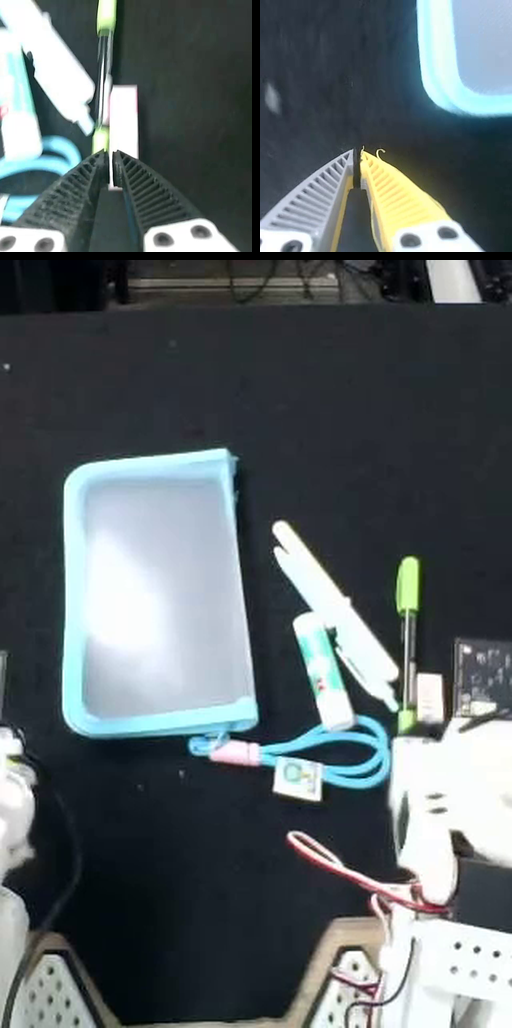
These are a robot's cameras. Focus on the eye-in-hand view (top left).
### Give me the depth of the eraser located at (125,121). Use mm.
149

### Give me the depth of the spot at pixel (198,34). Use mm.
183

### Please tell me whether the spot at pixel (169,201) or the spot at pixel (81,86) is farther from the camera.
spot at pixel (81,86)

